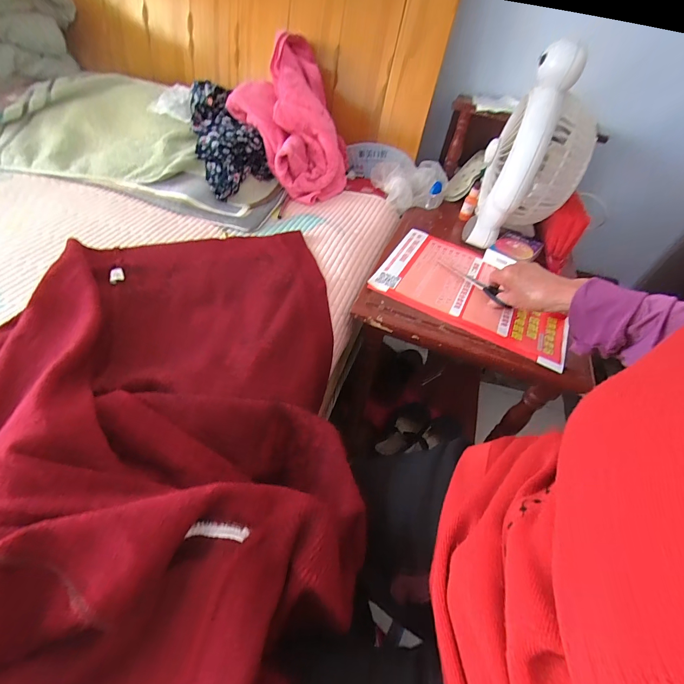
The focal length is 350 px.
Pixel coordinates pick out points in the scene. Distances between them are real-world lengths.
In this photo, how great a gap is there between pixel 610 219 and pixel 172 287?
0.929 meters

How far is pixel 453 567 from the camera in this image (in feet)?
0.805

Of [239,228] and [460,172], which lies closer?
[239,228]

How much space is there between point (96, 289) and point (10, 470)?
28.1 cm

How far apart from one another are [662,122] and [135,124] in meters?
1.018

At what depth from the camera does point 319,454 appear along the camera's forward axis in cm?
34.7

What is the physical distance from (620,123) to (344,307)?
0.611 metres

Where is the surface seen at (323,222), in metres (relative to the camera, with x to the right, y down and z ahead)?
(-0.034, -0.221, 0.653)

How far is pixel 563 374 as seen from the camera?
17.95 inches

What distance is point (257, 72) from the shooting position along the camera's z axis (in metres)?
0.867

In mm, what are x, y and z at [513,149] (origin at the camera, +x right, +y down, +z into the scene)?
(268, -300, 550)

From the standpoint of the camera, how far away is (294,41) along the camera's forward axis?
2.307 feet

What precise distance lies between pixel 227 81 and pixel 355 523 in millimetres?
1007

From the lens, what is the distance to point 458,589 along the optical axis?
23.3cm

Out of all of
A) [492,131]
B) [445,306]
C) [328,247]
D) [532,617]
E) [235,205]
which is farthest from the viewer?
[492,131]

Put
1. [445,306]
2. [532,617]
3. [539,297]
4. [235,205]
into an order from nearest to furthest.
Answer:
[532,617] → [539,297] → [445,306] → [235,205]

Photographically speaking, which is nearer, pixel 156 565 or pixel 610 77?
pixel 156 565

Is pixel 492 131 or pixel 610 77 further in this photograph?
pixel 492 131

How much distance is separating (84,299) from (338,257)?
35.4 centimetres

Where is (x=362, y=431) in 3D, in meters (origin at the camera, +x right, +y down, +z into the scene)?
(0.051, 0.222, 0.881)

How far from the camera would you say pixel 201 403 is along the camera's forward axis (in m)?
0.336

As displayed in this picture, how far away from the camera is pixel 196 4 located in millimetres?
774

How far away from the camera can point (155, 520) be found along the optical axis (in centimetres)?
23.7
